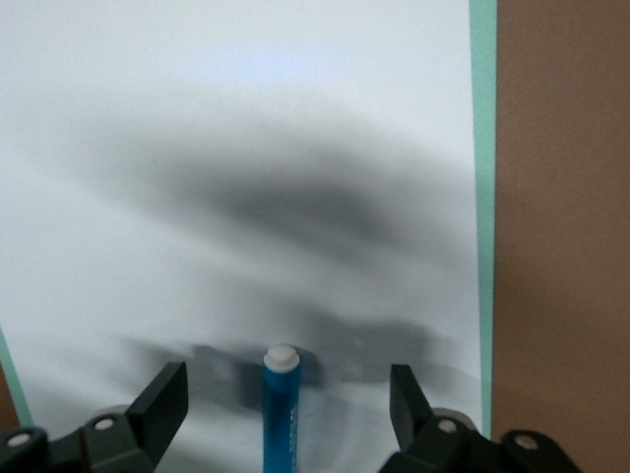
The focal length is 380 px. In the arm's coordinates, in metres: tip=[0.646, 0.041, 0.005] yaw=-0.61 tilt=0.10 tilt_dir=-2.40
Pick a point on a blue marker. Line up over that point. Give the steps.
Blue marker: pixel (281, 415)
Spot straight below the gripper: (292, 377)
Offset right in the picture ≈ -0.005 m
Offset up in the picture ≈ -0.016 m
Picture right, in the arm's axes = (cos(yaw), sin(yaw)) = (cos(-0.61), sin(-0.61)) = (0.820, -0.573)
Picture up, in the arm's axes = (-sin(yaw), cos(yaw)) = (0.573, 0.820)
Move = offset right × picture right + offset up × picture up = -0.005 × (0.820, -0.573) + (-0.016) × (0.573, 0.820) = (-0.013, -0.010) m
New position = tip + move = (0.646, 0.041) + (-0.013, -0.010) = (0.633, 0.031) m
Length of the move = √((-0.013)² + (-0.010)²) = 0.016 m
Lined up already (within 0.02 m)? 0.016 < 0.02, so yes
